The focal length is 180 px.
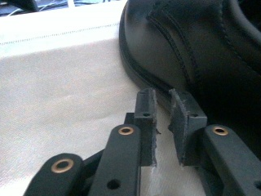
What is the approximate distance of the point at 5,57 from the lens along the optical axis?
19.3 cm

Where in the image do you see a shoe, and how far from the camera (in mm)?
[218,61], 76 mm

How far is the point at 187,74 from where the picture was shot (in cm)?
9.2

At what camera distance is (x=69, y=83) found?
0.540 feet

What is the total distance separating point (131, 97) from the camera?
151 millimetres

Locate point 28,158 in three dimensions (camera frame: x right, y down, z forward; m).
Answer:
(-0.067, 0.040, 0.123)

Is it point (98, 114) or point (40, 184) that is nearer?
point (40, 184)

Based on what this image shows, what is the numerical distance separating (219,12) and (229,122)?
5.1 centimetres

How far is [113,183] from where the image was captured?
50 millimetres

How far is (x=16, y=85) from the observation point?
0.545 feet

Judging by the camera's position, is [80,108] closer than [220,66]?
No

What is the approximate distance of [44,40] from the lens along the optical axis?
21.0 cm

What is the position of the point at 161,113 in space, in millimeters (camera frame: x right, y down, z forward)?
(23, 11, 127)

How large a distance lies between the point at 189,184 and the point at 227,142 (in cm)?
5.9

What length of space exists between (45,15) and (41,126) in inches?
7.11

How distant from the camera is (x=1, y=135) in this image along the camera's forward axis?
0.135m

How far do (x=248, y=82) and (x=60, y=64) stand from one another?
16.4 centimetres

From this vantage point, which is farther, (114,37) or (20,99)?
(114,37)
